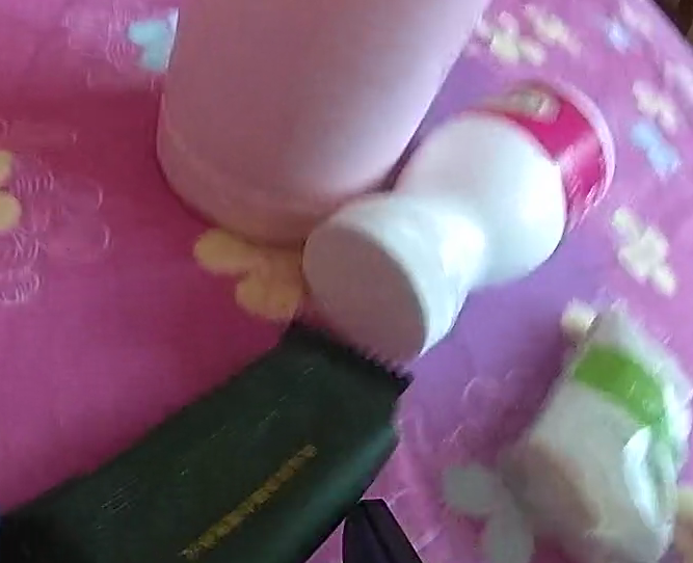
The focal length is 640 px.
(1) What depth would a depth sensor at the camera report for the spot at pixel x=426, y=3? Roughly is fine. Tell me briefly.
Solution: The camera is 0.12 m from the spot at pixel x=426, y=3.
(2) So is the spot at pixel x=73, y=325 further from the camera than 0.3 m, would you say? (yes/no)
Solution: no
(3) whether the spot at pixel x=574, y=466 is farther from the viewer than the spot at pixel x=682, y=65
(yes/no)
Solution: no
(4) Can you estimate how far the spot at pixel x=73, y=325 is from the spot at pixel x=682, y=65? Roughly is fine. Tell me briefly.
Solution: Close to 0.50 m.
